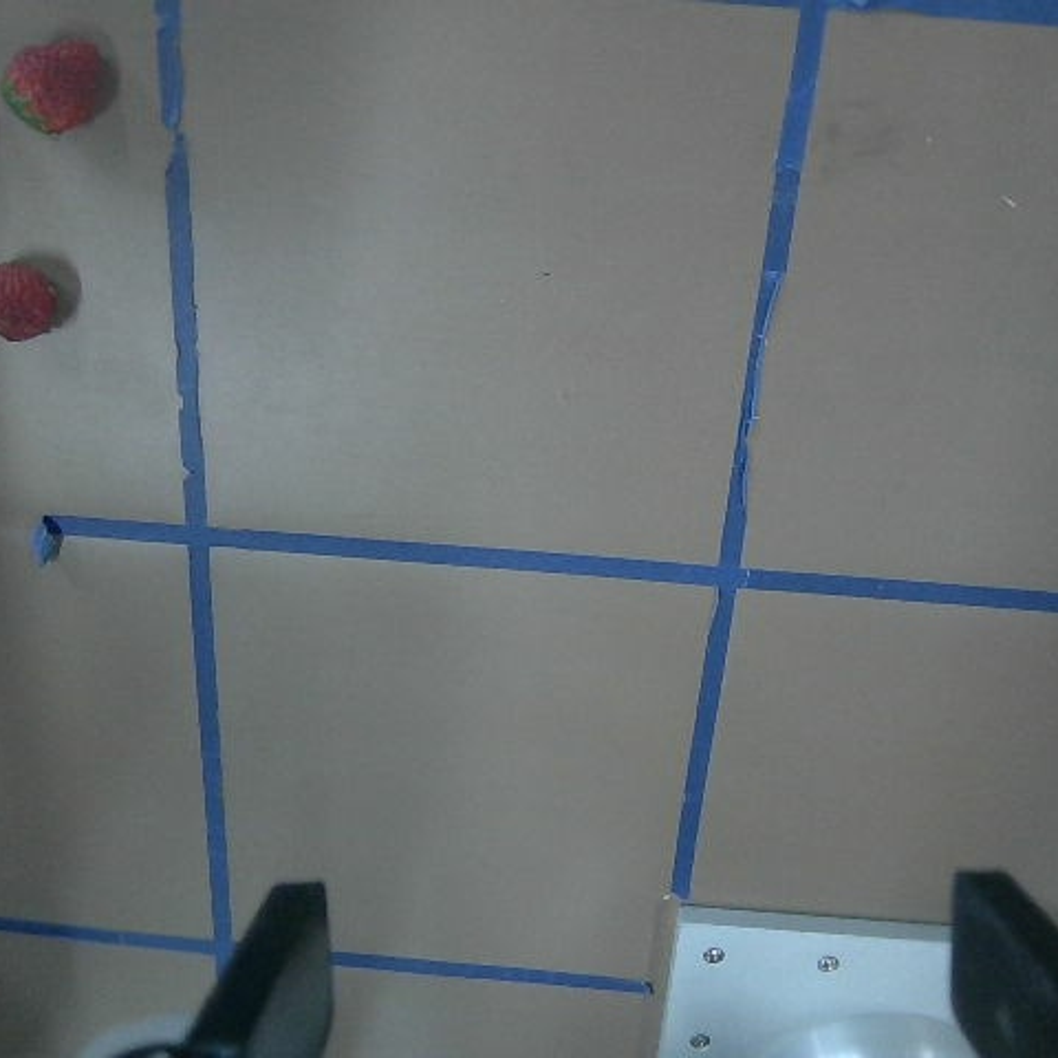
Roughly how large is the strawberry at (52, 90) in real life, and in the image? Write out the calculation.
Actual size ≈ 3.1 cm
Opposite edges: (52, 45), (52, 133)
Apparent size = 133 - 45 = 88 px
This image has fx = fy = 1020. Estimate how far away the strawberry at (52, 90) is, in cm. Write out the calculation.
Depth = focal length × actual size / apparent size = 1020 × 3.1 / 88 = 35.9 cm
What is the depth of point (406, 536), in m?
0.463
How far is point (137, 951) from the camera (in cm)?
55.9
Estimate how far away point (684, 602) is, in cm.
47.0
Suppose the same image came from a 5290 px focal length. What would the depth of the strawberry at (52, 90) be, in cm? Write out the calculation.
Depth = focal length × actual size / apparent size = 5290 × 3.1 / 88 = 186.4 cm
